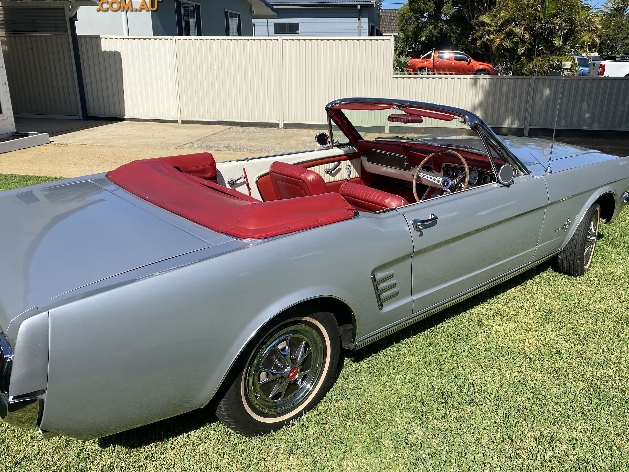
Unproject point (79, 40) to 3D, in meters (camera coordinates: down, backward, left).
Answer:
(-5.22, -13.77, 6.30)

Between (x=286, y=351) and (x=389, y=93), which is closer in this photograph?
(x=286, y=351)

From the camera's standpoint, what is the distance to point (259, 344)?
7.58 feet

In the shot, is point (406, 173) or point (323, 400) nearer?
point (323, 400)

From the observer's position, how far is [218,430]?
8.52 feet

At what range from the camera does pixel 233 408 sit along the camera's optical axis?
235cm

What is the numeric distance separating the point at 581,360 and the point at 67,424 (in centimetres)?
288

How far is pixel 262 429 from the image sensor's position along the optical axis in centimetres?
252

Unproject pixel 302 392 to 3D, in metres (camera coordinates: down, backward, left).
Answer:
(0.81, -2.67, 0.06)

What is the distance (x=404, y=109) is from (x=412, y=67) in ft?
69.0

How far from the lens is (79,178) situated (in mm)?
3323

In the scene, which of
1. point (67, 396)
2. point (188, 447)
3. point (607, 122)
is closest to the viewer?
point (67, 396)

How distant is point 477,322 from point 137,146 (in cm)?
879

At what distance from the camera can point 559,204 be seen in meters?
3.72

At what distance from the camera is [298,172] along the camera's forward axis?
123 inches

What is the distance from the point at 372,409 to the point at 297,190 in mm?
1342

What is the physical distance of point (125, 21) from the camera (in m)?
14.7

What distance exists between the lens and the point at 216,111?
1399 centimetres

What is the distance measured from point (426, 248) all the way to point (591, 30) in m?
13.2

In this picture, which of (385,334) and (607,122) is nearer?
(385,334)

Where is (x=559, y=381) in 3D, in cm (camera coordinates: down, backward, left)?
(85, -299, -143)

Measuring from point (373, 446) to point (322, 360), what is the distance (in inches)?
19.0

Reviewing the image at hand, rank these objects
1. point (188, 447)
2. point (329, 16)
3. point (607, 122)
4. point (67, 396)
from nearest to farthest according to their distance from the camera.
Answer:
point (67, 396) → point (188, 447) → point (607, 122) → point (329, 16)
